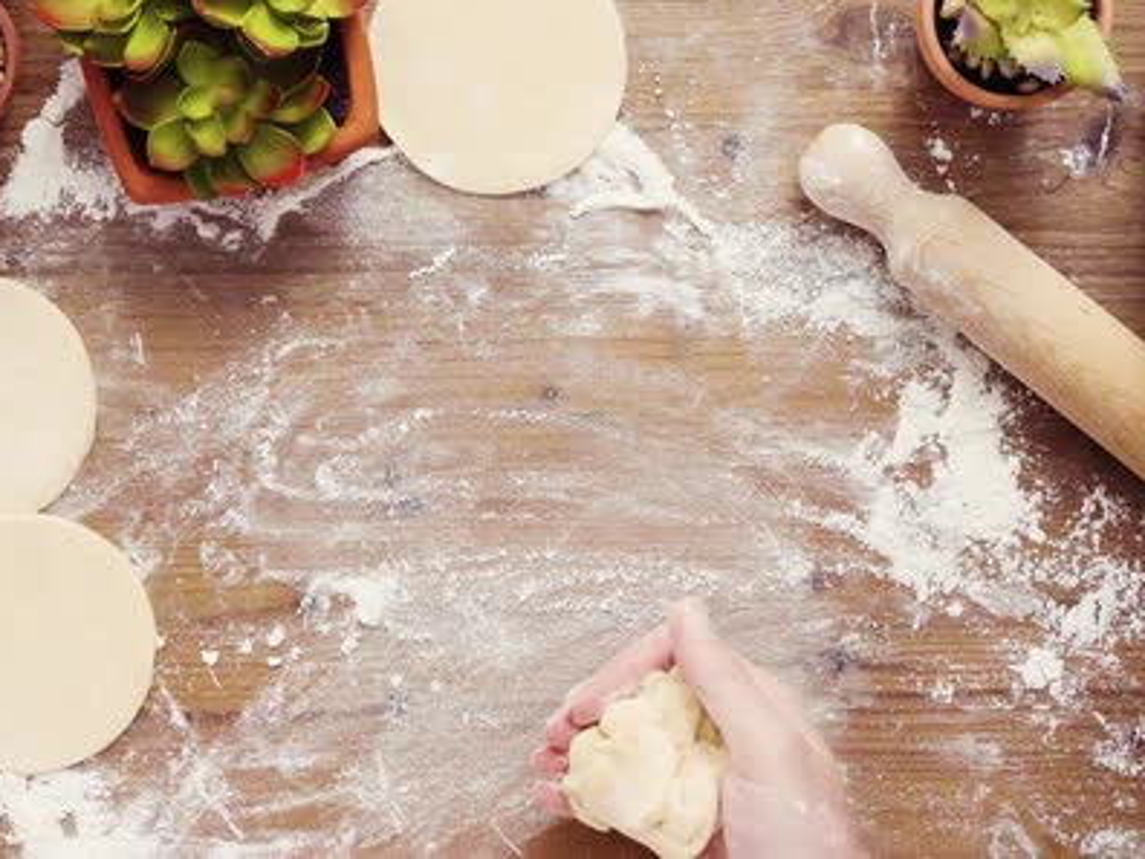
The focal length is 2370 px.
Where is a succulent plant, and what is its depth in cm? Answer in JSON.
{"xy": [232, 120], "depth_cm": 98.7}
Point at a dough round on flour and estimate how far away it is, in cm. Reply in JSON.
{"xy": [21, 643], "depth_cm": 107.8}
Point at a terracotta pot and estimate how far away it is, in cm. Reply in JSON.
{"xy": [935, 4], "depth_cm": 105.4}
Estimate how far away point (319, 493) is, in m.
1.090
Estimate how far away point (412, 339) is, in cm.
108.9
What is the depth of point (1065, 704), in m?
1.094
